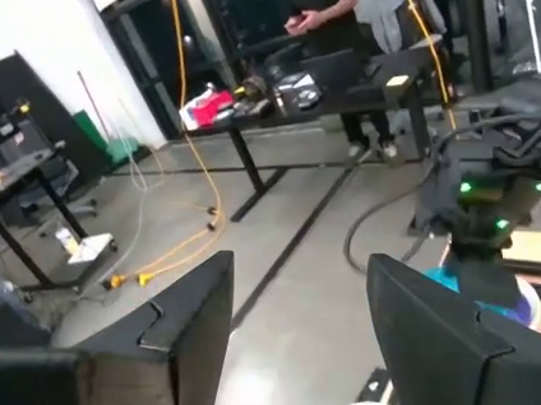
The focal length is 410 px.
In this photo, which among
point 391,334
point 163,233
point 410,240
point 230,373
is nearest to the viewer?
point 391,334

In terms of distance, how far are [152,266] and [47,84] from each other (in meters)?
2.89

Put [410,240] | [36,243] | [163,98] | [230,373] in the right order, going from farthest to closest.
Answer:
[163,98] → [36,243] → [410,240] → [230,373]

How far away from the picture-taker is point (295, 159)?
3.47 m

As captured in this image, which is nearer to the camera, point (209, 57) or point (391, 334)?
point (391, 334)

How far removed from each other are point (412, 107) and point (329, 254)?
0.89 m

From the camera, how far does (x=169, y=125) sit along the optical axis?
5.11 m

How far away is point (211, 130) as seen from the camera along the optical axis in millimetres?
2624

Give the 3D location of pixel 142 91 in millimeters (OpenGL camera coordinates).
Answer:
(-1534, 1331, -4868)

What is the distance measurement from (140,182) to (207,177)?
981mm

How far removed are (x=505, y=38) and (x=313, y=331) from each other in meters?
2.87

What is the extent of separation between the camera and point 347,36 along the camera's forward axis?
2.42 m

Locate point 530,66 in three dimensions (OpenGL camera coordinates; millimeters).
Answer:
(662, 347, -1055)

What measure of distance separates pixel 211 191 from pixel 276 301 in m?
1.63

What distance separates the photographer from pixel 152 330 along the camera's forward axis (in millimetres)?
64

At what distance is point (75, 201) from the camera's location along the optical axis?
465.3cm

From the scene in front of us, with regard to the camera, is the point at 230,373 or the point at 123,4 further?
the point at 123,4

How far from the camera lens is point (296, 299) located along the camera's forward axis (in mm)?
2131

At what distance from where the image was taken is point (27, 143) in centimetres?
293.7

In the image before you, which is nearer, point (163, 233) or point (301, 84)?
point (301, 84)

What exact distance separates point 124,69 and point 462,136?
4.91 meters

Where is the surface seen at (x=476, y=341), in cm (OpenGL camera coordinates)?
(3.1, -2.1, -6.3)

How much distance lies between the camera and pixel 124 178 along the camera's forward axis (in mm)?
4694
